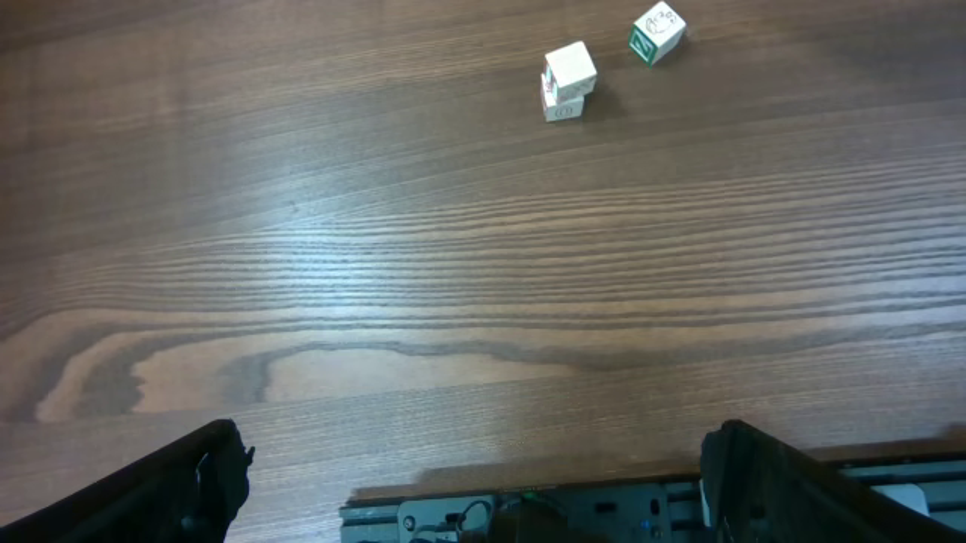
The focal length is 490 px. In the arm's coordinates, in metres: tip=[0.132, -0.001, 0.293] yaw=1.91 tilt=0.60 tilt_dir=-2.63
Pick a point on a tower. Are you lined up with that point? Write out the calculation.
Tower: pixel (569, 83)
Spot straight below the gripper: (526, 365)
Error right in the picture ≈ 0.035 m
Error up in the picture ≈ 0.208 m
Picture right, in the arm's axes = (cos(yaw), sin(yaw)) = (cos(1.91), sin(1.91)) = (-0.333, 0.943)
Picture up, in the arm's axes = (-sin(yaw), cos(yaw)) = (-0.943, -0.333)
Move = error right × picture right + error up × picture up = 0.035 × (-0.333, 0.943) + 0.208 × (-0.943, -0.333) = (-0.208, -0.036) m
Goal = tip + move = (0.132, -0.001) + (-0.208, -0.036) = (-0.076, -0.037) m
Length of the move = √((-0.208)² + (-0.036)²) = 0.211 m
Lined up (within 0.02 m)? 0.211 ≥ 0.02, so no
